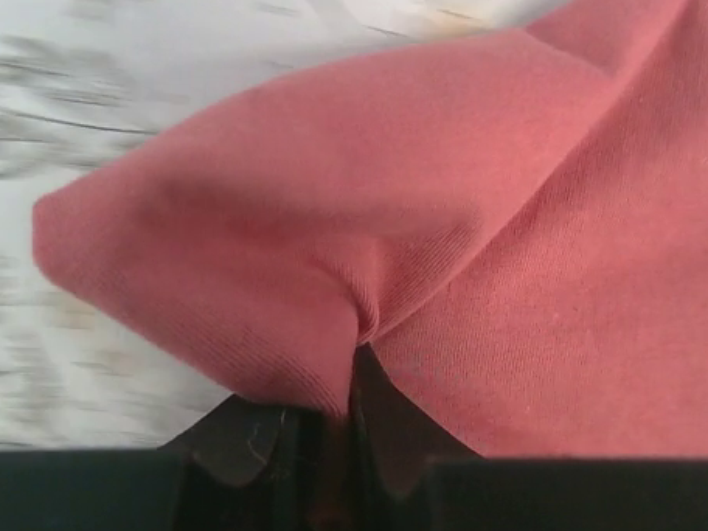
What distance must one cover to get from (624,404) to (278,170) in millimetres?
109

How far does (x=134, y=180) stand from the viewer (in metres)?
0.110

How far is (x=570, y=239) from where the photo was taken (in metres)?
0.150

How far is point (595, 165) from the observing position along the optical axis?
148 mm

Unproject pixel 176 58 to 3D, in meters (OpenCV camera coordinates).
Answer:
(-0.042, -0.049, 0.143)

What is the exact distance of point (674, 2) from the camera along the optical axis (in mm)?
138

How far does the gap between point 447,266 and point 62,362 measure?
0.351 ft

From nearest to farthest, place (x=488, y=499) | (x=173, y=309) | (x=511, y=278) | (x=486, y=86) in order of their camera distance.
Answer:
(x=488, y=499), (x=173, y=309), (x=486, y=86), (x=511, y=278)

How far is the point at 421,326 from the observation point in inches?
5.66

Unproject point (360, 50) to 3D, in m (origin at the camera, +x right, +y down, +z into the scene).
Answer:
(0.002, -0.051, 0.144)

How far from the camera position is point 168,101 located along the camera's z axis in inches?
5.74

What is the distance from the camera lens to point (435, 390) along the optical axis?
0.475 ft

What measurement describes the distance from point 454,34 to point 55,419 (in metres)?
0.147

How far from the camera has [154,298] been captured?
0.102 m

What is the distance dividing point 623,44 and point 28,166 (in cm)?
14.4

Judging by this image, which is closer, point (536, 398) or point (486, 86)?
point (486, 86)

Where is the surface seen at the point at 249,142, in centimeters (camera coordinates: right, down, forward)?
(-2.0, -2.3, 11.5)

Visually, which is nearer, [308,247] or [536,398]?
[308,247]

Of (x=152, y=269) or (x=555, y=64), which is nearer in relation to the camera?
(x=152, y=269)

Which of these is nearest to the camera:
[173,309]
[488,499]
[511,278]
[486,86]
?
[488,499]

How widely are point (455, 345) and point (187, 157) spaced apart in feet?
0.245

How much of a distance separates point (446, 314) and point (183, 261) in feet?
0.210

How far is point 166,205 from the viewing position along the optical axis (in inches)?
4.36
